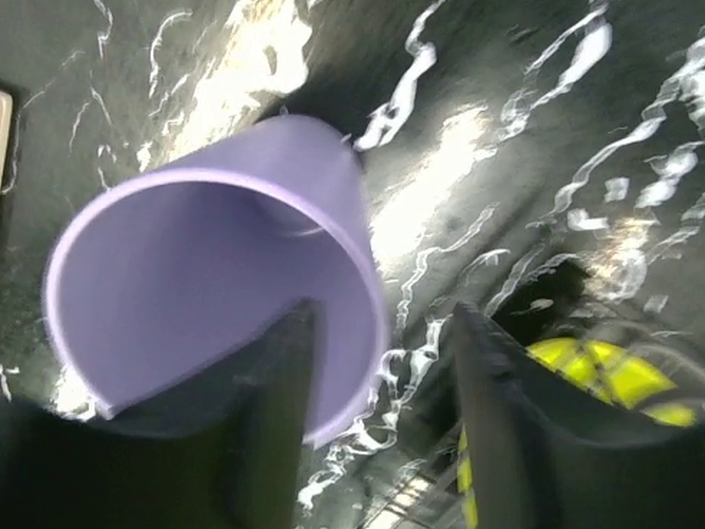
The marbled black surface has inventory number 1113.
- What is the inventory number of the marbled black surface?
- The inventory number of the marbled black surface is 1113.
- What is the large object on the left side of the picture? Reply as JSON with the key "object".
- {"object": "cup"}
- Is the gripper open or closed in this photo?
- The gripper is open, with a gap between its two fingers.
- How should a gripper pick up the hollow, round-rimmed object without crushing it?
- Pinch its rim gently
- Say how far the tool tip is from the lavender cup at (207, 274).
- The gap between the jaw tips and the lavender cup at (207, 274) is about 92 mm.
